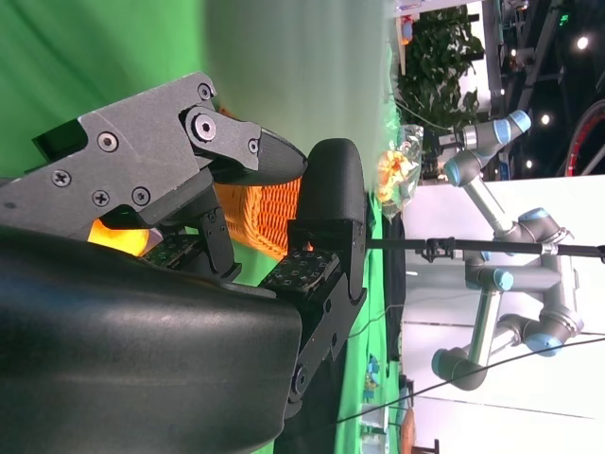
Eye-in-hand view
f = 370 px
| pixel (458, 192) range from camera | 1.817 m. |
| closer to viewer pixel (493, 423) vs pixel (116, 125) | Pixel (116, 125). |
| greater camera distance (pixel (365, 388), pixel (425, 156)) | Pixel (425, 156). |
